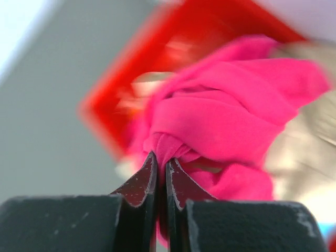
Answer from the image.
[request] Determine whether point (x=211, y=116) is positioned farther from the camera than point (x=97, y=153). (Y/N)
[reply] N
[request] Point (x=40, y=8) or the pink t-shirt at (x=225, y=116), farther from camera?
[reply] point (x=40, y=8)
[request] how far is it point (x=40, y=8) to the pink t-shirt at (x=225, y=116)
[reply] 20.7 inches
